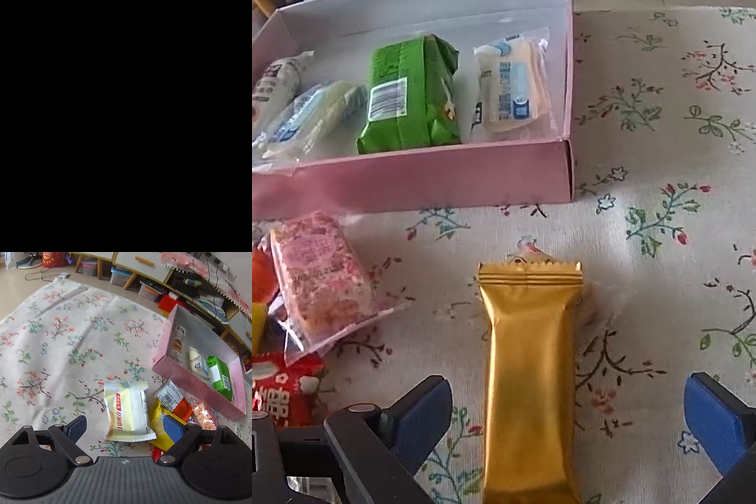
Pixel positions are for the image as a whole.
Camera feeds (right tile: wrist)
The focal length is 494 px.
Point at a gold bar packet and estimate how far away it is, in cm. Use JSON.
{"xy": [530, 390], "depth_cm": 18.0}
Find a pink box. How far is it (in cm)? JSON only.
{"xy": [384, 190], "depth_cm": 24.0}
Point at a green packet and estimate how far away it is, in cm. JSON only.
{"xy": [410, 100], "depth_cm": 23.5}
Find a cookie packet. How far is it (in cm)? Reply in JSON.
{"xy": [268, 94], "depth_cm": 28.5}
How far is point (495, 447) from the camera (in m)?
0.177
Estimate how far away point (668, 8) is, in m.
0.339
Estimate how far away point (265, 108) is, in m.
0.280
